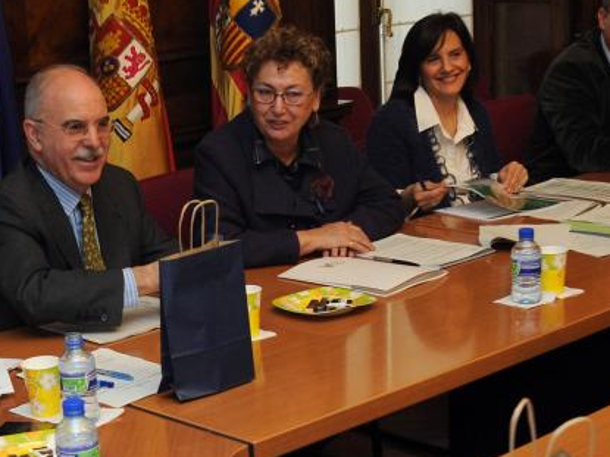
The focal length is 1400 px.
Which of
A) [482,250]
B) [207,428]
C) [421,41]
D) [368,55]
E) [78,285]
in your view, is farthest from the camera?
[368,55]

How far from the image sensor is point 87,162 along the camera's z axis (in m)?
3.10

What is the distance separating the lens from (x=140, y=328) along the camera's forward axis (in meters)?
2.97

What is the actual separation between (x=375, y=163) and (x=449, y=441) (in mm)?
865

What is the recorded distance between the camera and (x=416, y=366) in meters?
2.64

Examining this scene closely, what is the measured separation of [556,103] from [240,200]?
1395mm

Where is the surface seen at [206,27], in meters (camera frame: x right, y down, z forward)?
(-0.36, -0.74, 5.17)

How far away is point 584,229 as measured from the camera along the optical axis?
3.63 metres

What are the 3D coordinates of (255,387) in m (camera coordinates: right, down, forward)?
(-0.09, 0.29, 2.57)

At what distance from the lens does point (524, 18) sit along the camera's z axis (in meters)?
6.65

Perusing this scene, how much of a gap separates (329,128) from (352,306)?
90 cm

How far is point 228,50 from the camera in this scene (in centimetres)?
492

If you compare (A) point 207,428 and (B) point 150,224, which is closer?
(A) point 207,428

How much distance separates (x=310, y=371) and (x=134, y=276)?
0.51 metres

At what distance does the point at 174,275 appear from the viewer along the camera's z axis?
2425 mm

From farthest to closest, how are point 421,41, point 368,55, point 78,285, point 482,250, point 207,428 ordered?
point 368,55 → point 421,41 → point 482,250 → point 78,285 → point 207,428

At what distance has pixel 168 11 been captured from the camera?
16.5 ft

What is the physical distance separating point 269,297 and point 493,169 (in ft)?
4.73

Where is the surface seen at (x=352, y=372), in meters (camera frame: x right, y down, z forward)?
(0.09, 0.27, 2.64)

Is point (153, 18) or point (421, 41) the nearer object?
point (421, 41)

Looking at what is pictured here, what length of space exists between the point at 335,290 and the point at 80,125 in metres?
0.68

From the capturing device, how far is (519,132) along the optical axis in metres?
4.80

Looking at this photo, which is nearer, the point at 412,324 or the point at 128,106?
the point at 412,324
